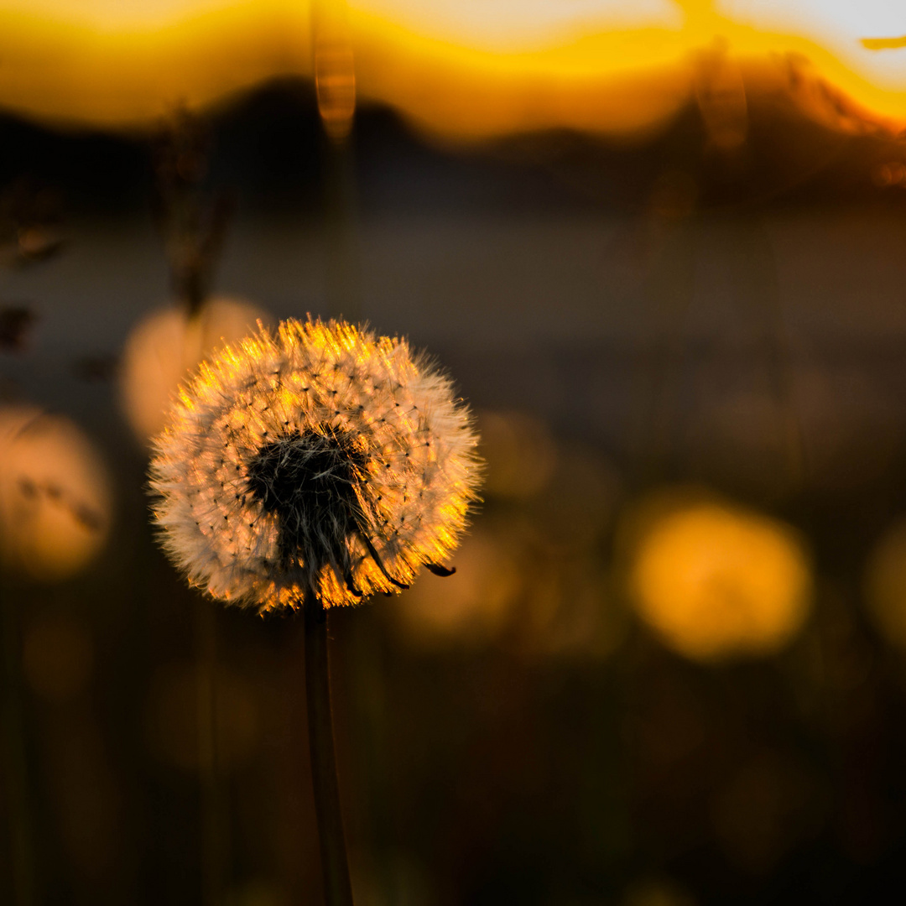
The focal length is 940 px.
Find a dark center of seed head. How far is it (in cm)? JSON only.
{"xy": [312, 500], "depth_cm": 12.7}
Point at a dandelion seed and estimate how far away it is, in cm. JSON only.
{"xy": [315, 467], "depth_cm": 12.9}
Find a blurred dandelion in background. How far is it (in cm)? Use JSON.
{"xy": [715, 575], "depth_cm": 20.1}
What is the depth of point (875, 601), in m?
0.21
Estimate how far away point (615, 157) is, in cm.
28.1
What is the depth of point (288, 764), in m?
0.22
